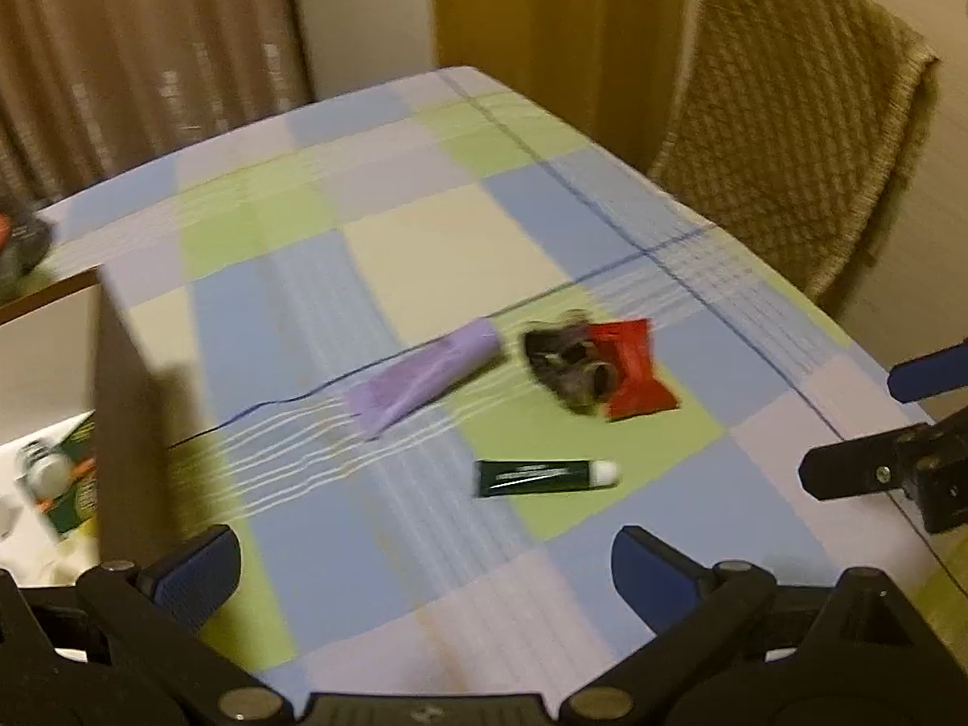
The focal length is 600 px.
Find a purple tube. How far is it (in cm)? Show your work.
Position in the image: (428, 376)
Endpoints: (352, 416), (493, 326)
Size in the image = √((493 - 352)² + (416 - 326)²) = 167 px
Real size ≈ 10.9 cm
Distance = focal length × real size / size in the image = 600 × 10.9 / 167 = 39.2 cm
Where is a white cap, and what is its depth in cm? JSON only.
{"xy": [604, 473], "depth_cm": 33.1}
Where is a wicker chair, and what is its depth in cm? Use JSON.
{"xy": [801, 139], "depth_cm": 70.7}
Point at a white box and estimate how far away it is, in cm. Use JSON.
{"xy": [6, 501], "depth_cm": 34.4}
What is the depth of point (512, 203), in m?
0.531
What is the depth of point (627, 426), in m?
0.365
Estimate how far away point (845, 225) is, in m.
0.685
